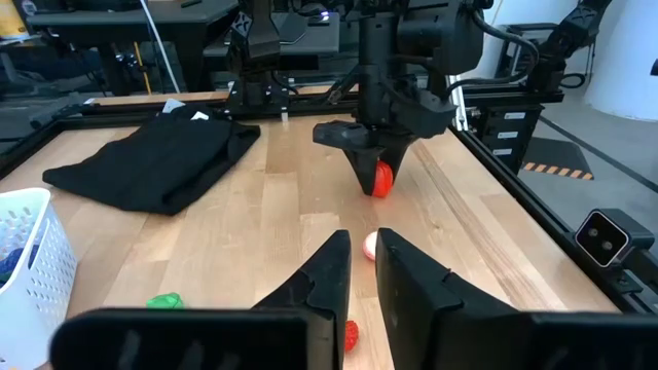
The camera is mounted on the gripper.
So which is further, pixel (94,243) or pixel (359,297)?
Pixel (94,243)
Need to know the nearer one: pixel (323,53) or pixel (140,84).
Pixel (323,53)
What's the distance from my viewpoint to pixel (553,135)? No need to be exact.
248 cm
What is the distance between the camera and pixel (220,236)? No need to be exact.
38 cm
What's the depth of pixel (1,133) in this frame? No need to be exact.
236 cm
